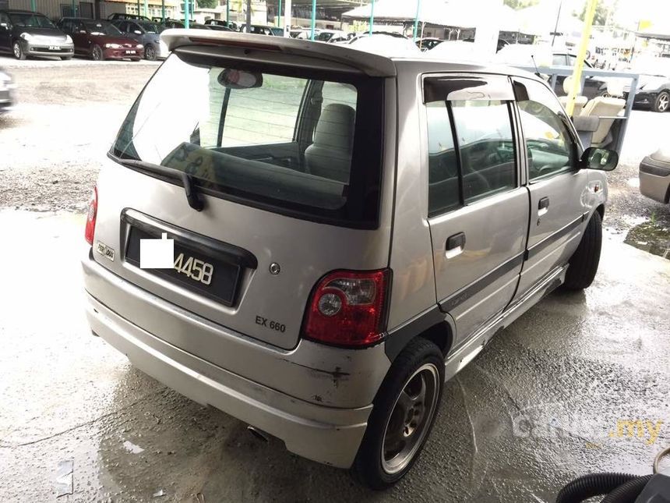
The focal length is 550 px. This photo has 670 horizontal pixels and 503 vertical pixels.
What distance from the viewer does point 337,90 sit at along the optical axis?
6.81 feet

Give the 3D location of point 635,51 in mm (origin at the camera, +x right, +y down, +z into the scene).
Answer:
(22574, -15049, 41375)

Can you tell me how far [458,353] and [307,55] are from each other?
5.27 ft

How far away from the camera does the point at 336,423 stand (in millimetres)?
2002

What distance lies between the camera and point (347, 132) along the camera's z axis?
79.8 inches

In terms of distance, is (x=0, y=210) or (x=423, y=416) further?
(x=0, y=210)

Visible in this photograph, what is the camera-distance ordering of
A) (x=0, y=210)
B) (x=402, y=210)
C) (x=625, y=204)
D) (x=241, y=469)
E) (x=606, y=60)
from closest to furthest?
(x=402, y=210) < (x=241, y=469) < (x=0, y=210) < (x=625, y=204) < (x=606, y=60)

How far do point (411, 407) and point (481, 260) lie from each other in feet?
2.50

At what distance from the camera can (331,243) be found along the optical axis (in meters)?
1.89

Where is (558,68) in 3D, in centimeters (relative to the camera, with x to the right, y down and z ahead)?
(442, -361, 1086)

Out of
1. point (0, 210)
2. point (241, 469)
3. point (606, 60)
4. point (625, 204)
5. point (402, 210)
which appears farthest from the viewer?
point (606, 60)

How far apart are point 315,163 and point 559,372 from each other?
7.75 ft

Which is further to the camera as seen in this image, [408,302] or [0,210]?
[0,210]

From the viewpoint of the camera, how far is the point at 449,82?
233 centimetres

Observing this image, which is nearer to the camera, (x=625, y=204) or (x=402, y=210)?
(x=402, y=210)

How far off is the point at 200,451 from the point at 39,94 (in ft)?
38.8

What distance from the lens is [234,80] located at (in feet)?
7.48

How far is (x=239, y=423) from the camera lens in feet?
9.11

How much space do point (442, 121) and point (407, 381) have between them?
1.09 m

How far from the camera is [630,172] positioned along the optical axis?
371 inches

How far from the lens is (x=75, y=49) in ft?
71.5

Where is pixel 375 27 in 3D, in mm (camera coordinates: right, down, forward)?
(3371, -18786, 46250)

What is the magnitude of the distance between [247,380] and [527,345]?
2.42m
